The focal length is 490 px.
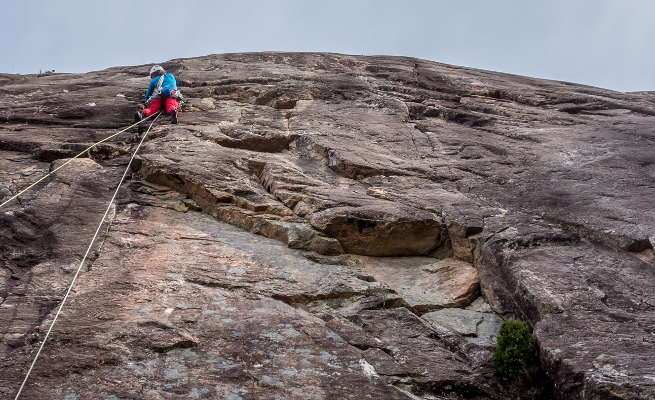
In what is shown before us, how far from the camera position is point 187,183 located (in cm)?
778

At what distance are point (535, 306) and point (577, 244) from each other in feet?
5.27

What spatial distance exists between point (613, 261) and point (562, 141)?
14.6ft

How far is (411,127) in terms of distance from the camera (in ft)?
35.7

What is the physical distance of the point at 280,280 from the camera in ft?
20.3

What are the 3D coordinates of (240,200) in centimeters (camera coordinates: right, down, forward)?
(-133, 0, 764)

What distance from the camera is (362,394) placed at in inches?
184

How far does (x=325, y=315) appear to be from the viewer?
5736mm

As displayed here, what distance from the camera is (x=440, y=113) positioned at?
11848mm

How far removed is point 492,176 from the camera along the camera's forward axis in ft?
28.9

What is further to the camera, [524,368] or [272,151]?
[272,151]

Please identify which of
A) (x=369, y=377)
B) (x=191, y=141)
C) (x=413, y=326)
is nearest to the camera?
(x=369, y=377)

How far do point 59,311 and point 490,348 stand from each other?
466cm

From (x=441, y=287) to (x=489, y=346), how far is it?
121cm

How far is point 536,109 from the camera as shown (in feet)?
40.7

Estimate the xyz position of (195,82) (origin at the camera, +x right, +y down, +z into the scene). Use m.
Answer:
(-3.32, -2.97, 12.41)

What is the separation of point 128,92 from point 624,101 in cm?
1296

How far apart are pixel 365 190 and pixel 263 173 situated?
179cm

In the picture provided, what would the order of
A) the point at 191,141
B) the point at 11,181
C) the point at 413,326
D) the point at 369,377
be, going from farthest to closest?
the point at 191,141
the point at 11,181
the point at 413,326
the point at 369,377

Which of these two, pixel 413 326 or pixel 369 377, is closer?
pixel 369 377

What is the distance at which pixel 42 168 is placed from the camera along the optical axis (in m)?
7.91

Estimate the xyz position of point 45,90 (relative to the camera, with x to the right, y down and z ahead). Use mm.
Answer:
(-6719, -2617, 11842)

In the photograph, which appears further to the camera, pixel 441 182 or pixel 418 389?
pixel 441 182
